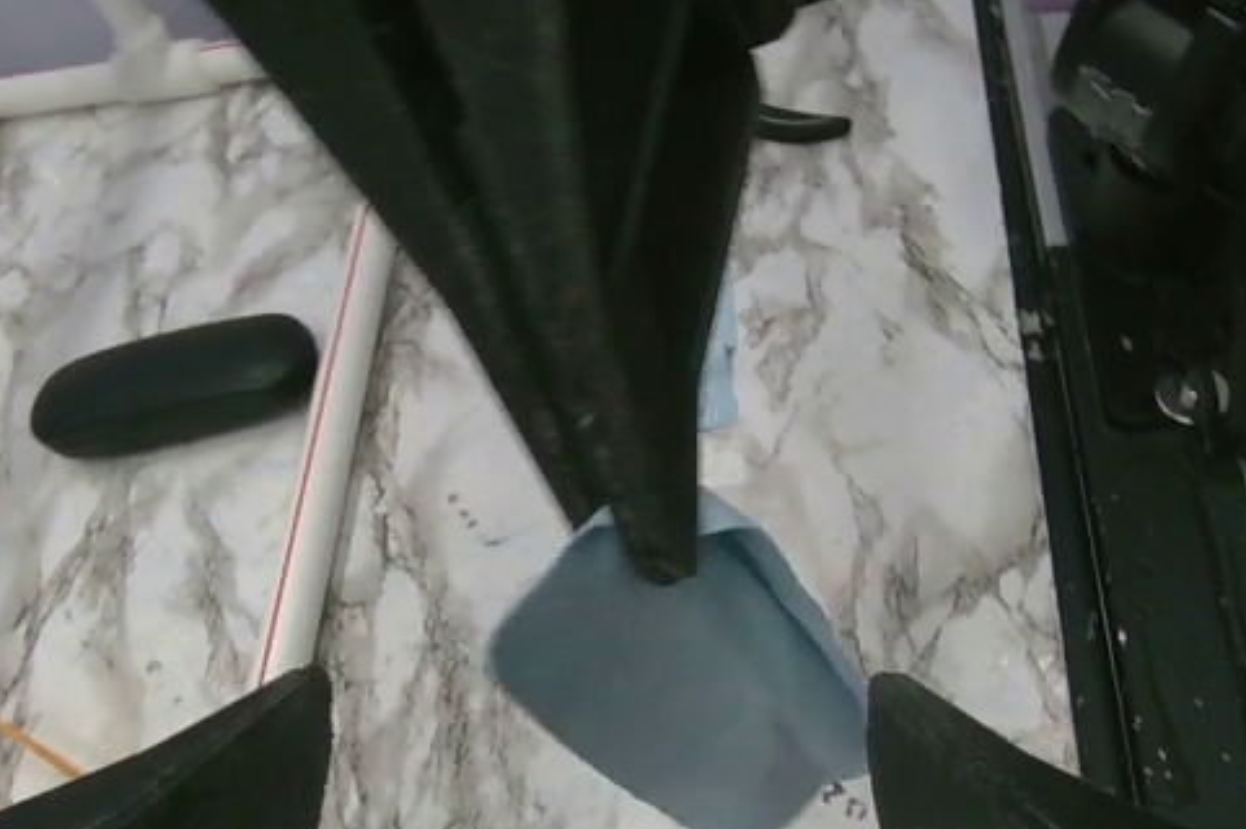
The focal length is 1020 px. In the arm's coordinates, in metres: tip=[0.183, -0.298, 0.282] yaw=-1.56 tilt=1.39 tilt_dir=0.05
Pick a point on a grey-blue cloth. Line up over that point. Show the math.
Grey-blue cloth: pixel (713, 692)
Where the gripper would land: (601, 704)
Gap right in the picture ≈ 0.015 m
Gap up in the picture ≈ 0.006 m
Picture right, in the arm's axes = (cos(yaw), sin(yaw)) = (cos(-1.56), sin(-1.56)) = (0.011, -1.000)
Picture up, in the arm's axes = (-sin(yaw), cos(yaw)) = (1.000, 0.011)
Move = gap right · picture right + gap up · picture up = 0.015 · (0.011, -1.000) + 0.006 · (1.000, 0.011) = (0.006, -0.015) m
New position = tip + move = (0.183, -0.298) + (0.006, -0.015) = (0.189, -0.313) m
Distance to move = √(0.006² + (-0.015)²) = 0.016 m
Lined up to begin with (within 0.02 m)? 0.016 < 0.02, so yes
